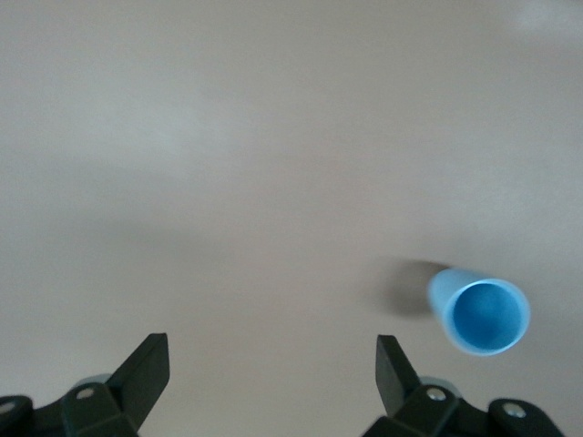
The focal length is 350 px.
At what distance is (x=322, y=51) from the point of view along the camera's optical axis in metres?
0.426

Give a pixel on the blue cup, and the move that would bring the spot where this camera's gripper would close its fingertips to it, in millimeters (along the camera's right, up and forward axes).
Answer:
(482, 314), offset (224, -43, 235)

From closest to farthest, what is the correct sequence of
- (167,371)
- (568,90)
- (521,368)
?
(167,371) → (568,90) → (521,368)

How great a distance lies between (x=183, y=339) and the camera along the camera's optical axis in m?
0.483

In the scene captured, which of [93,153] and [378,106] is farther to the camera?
[93,153]

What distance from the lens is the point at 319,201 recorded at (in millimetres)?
447

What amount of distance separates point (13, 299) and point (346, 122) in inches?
20.65

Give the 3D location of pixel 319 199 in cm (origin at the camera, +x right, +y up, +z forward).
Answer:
(3.1, 2.9, 44.6)

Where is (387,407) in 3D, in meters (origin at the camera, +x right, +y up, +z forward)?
(0.035, -0.070, 0.132)

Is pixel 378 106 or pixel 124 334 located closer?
pixel 378 106

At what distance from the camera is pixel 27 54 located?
0.459 metres

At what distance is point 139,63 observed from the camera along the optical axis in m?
0.448

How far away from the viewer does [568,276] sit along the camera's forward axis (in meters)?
0.428

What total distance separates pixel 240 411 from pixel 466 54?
1.786 ft

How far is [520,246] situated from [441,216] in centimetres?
10.3

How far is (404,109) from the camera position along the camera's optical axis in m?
0.425

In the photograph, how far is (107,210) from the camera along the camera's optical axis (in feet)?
1.550

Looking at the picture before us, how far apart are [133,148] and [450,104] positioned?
1.320 ft
